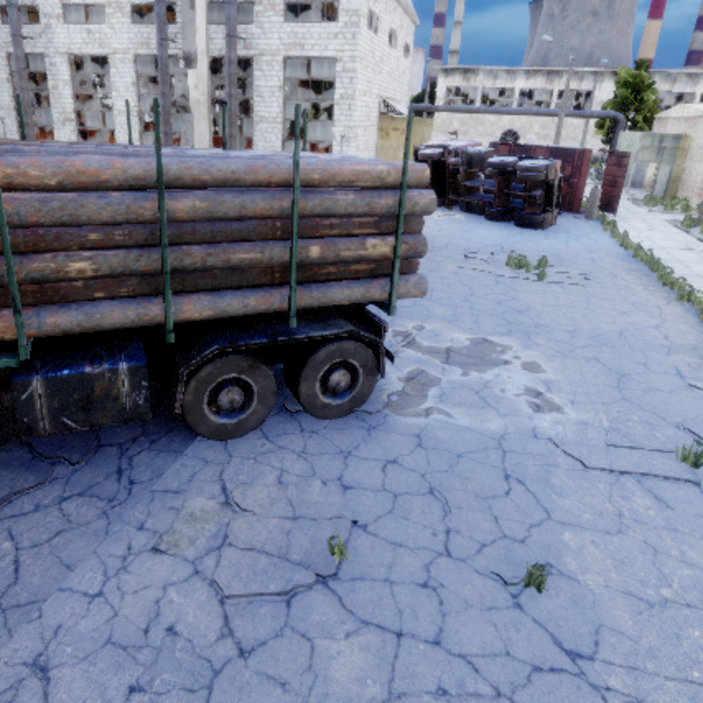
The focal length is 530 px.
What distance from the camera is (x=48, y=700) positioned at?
397cm

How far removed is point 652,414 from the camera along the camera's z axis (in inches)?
343

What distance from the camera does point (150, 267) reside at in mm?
5461

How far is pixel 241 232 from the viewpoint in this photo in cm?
595

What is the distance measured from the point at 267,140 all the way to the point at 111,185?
2510cm

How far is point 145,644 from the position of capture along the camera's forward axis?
4436mm

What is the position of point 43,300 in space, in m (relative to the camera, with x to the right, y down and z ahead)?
(-3.25, -0.55, 5.28)

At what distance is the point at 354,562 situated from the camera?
5.44 meters

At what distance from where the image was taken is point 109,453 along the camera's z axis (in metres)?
6.63

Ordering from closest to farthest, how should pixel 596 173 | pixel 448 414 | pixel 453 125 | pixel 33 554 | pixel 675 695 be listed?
pixel 675 695 < pixel 33 554 < pixel 448 414 < pixel 596 173 < pixel 453 125

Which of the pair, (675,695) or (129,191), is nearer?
(675,695)

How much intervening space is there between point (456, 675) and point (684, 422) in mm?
5951

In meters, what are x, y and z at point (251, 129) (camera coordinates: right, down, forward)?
(-9.08, -20.07, 45.34)

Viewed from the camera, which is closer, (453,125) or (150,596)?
(150,596)

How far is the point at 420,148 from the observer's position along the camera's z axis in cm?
2664

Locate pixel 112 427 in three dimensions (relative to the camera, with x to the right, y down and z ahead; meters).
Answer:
(-3.32, 1.02, 7.15)

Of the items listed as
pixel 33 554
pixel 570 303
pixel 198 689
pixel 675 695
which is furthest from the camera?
pixel 570 303

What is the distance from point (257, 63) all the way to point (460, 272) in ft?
61.2

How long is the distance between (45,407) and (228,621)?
298cm

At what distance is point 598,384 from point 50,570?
8.56 meters

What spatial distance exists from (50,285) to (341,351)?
12.2ft

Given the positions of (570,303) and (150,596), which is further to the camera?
(570,303)

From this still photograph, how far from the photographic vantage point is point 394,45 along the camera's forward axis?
3405 cm
